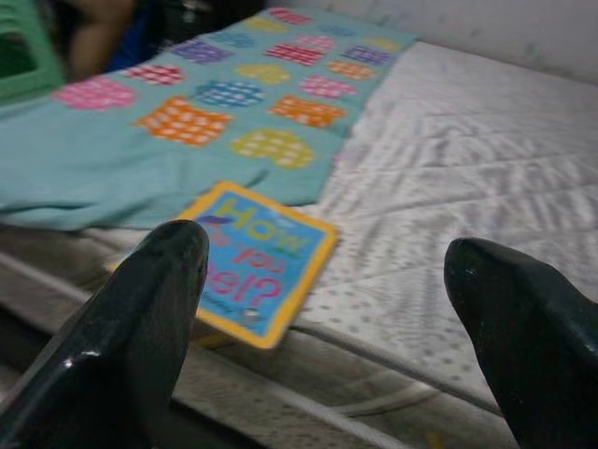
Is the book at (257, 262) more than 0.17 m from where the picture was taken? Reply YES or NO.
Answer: YES
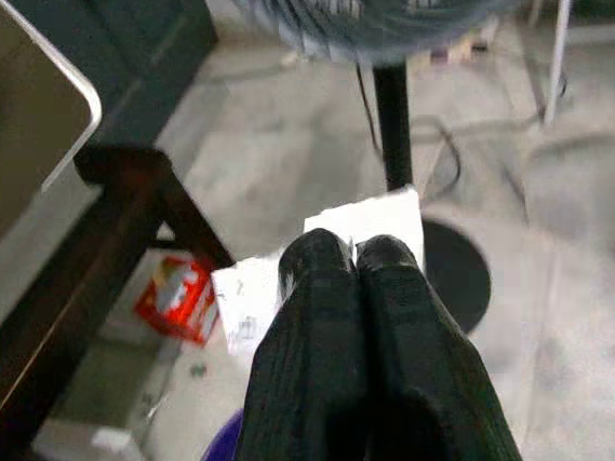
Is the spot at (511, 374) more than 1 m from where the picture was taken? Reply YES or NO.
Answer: NO
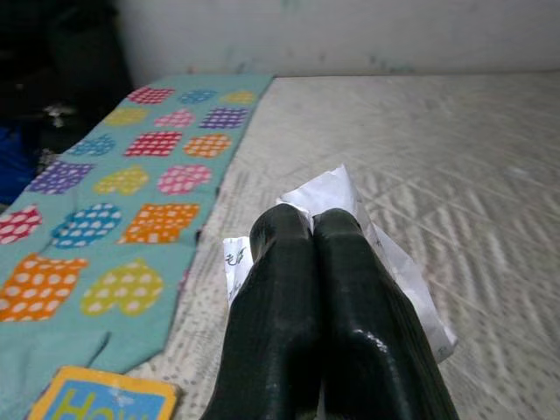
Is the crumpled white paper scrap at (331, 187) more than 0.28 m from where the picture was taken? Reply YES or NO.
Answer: NO
